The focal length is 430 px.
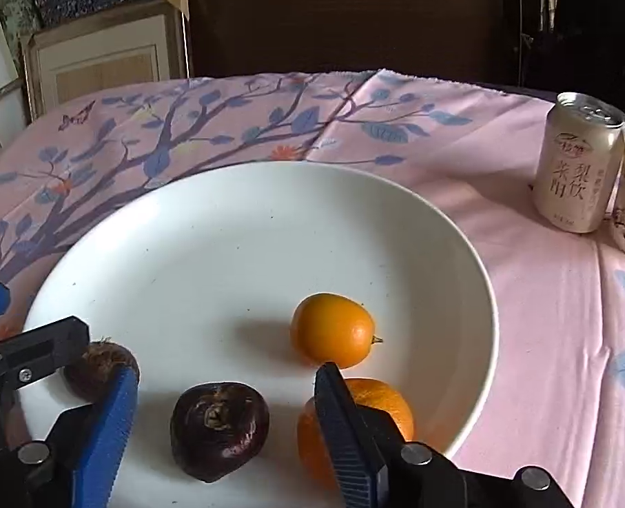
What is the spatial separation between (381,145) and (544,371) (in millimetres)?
242

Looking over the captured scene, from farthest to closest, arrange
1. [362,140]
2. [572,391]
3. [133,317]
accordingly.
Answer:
[362,140] > [133,317] > [572,391]

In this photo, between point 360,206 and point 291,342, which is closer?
point 291,342

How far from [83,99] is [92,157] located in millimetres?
243

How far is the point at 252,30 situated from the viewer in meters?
1.005

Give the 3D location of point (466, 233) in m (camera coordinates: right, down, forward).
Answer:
(0.109, -0.015, 0.285)

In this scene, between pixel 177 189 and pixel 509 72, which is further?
pixel 509 72

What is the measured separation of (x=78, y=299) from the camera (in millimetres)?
235

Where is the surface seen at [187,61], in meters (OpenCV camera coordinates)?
(-0.315, -0.521, 1.018)

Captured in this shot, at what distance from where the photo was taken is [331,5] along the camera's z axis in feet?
3.047

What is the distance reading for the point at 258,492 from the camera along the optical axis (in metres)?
0.159

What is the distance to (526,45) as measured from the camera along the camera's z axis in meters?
0.819

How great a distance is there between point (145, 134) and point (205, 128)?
71 mm

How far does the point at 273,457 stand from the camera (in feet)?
0.569

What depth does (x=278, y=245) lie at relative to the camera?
0.279m

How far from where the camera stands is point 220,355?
0.715 feet

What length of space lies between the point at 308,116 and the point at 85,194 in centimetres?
23.5

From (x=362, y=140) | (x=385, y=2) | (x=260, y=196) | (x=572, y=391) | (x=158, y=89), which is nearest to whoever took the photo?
(x=572, y=391)

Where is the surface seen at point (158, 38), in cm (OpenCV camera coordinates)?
(-39.6, -60.0, 100.7)

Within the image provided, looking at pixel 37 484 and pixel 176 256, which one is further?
pixel 176 256

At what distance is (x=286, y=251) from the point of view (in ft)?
0.900

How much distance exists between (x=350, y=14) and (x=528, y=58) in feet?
1.458

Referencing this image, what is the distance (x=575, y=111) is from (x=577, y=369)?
6.51 inches
